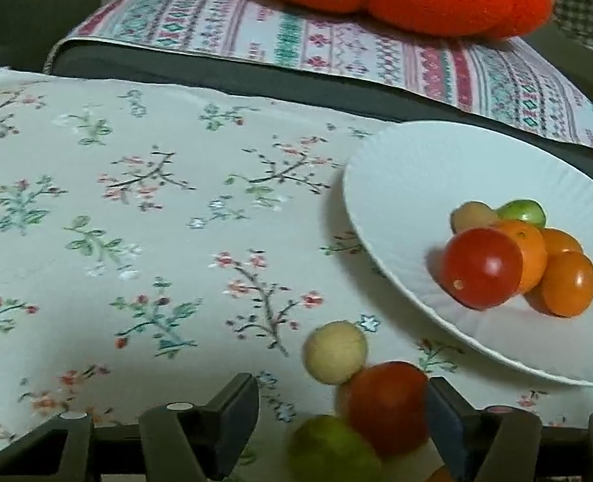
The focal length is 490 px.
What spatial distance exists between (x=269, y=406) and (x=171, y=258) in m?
0.091

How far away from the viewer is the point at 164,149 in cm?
29.7

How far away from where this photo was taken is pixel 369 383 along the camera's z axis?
0.172 meters

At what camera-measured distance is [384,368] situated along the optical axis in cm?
17.5

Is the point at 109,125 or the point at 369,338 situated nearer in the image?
the point at 369,338

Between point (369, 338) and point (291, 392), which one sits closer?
point (291, 392)

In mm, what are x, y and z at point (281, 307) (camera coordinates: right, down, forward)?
(-7, 30, 225)

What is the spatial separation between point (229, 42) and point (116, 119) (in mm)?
115

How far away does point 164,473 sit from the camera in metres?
0.075

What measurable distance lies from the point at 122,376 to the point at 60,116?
0.610 feet

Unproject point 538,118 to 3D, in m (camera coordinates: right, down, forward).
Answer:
(0.214, -0.114, 0.391)

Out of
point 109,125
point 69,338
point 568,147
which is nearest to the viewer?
point 69,338

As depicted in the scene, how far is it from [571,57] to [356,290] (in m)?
1.912

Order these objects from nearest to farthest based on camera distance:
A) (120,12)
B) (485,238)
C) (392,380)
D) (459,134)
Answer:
(392,380) < (485,238) < (459,134) < (120,12)

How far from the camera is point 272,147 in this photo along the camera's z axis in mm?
318

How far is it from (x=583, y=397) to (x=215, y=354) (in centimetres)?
18.3

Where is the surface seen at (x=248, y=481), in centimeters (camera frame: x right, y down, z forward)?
(-1.9, 8.5, 15.9)

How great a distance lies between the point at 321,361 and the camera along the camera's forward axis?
0.631 ft

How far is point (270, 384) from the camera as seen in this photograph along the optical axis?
192 millimetres

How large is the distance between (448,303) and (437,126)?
0.491ft

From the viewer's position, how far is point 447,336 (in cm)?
22.5

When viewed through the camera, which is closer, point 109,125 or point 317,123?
point 109,125

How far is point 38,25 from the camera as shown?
388 mm
